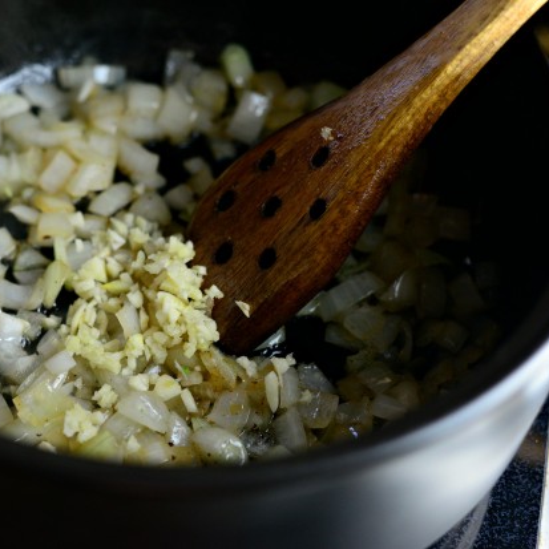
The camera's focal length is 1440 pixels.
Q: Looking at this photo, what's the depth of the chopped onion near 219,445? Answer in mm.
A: 311 mm
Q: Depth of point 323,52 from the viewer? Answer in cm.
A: 40.0 cm
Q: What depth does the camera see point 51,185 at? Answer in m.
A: 0.379 m
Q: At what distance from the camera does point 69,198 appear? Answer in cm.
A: 37.7 cm
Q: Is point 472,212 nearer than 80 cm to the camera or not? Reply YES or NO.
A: YES
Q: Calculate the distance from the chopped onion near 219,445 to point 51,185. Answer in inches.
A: 3.9 in
